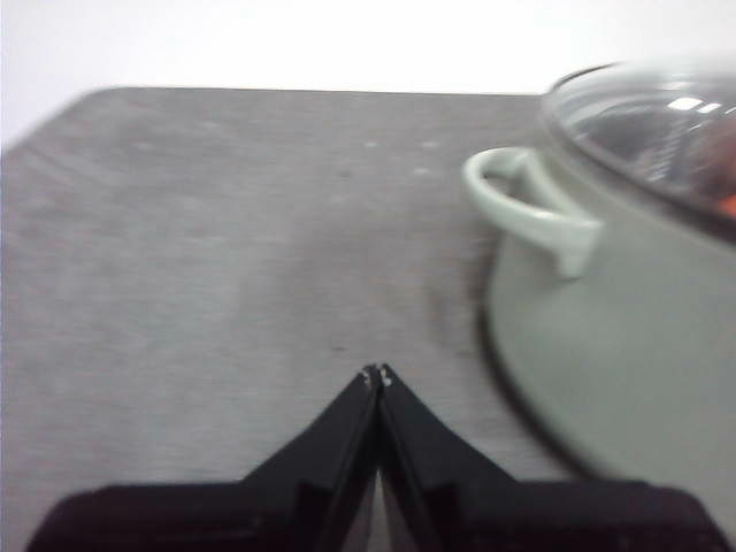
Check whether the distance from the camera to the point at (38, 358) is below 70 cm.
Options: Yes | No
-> Yes
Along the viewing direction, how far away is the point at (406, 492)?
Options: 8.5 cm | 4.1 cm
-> 8.5 cm
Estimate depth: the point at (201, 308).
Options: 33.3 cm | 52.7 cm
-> 33.3 cm
